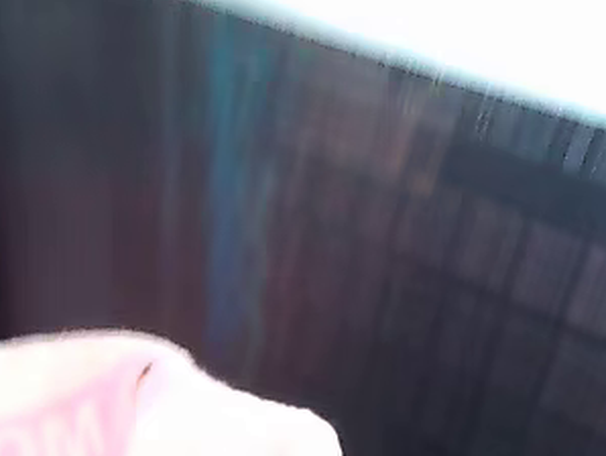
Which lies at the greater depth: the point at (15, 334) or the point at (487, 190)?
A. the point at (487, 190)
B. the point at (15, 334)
B

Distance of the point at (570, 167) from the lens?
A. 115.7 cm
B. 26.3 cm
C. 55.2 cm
B

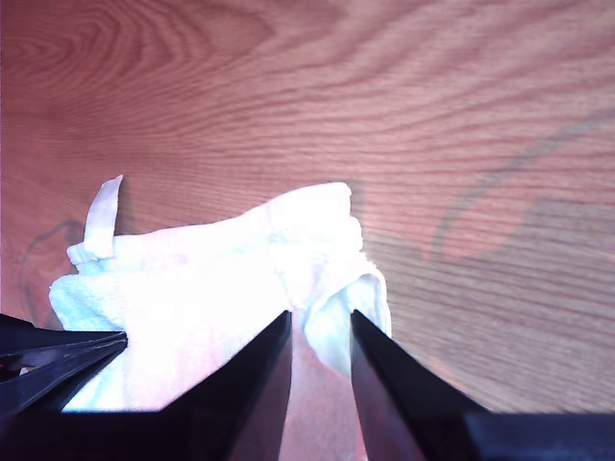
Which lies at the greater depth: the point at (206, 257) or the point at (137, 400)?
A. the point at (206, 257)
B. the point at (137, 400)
B

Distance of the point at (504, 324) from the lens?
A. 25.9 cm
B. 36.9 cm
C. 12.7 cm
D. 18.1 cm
C

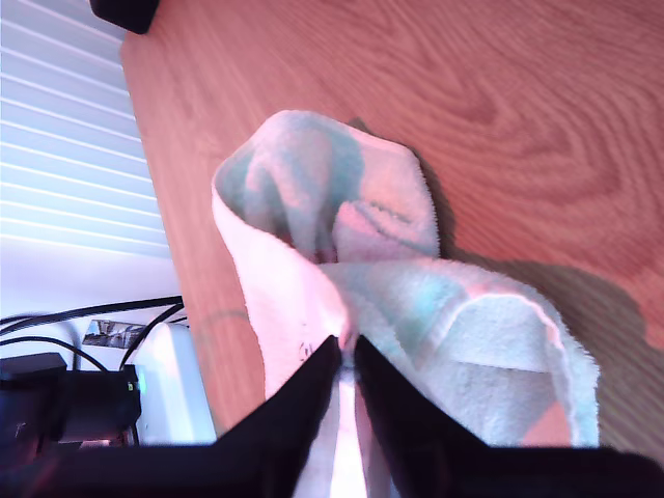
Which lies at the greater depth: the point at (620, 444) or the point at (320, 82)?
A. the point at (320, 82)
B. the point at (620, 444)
A

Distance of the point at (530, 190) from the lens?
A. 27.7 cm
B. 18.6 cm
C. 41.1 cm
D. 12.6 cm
B

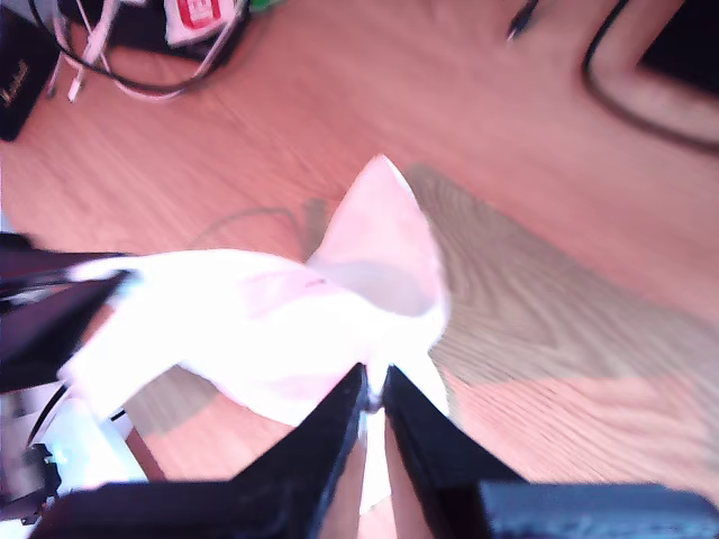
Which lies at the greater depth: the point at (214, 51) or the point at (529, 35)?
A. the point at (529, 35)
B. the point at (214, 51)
B

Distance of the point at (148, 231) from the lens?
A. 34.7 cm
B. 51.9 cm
B

